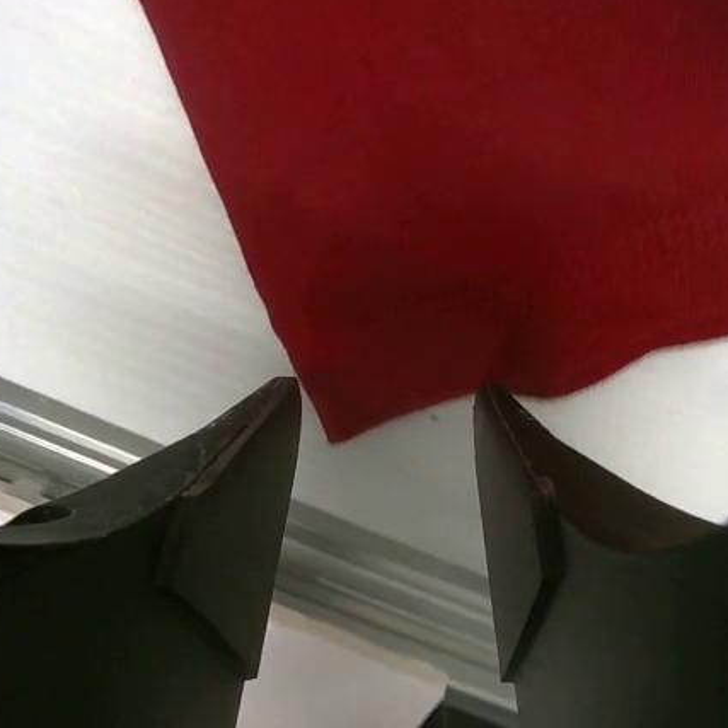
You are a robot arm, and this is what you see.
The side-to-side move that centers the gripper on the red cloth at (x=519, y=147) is 2.8 centimetres to the right.
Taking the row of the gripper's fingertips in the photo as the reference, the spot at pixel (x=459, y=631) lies below it.
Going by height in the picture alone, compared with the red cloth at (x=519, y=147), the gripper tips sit lower.
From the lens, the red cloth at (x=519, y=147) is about 13.4 centimetres away.
